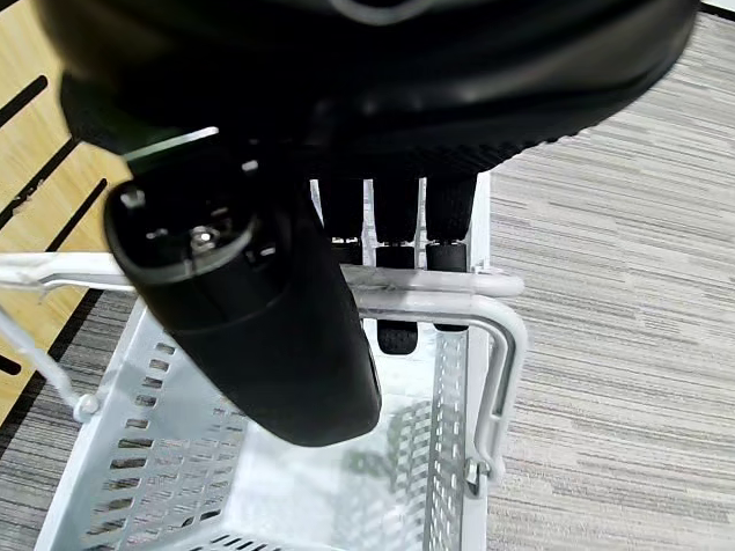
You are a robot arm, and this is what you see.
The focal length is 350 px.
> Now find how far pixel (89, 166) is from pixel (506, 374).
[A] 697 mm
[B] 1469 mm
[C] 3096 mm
A
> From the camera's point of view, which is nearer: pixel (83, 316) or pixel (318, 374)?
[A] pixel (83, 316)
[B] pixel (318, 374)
B
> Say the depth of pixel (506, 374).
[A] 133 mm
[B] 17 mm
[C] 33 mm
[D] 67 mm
A
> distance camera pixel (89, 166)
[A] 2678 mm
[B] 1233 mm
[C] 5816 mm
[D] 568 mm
D
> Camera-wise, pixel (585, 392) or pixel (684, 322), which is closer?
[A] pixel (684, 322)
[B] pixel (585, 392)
B
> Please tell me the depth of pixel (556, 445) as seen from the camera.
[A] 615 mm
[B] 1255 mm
A
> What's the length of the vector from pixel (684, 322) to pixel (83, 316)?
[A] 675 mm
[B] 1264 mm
B
